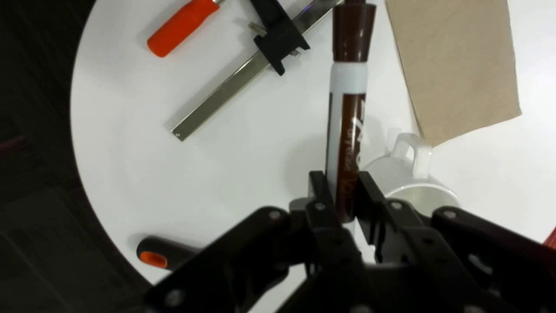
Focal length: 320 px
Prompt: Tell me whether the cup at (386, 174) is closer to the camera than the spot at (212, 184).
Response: Yes

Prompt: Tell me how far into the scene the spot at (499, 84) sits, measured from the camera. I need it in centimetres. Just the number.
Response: 33

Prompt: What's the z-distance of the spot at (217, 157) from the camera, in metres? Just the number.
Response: 0.37

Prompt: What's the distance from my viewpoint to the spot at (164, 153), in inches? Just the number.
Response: 14

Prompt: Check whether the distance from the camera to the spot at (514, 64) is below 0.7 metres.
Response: Yes

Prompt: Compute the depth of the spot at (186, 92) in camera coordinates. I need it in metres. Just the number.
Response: 0.34

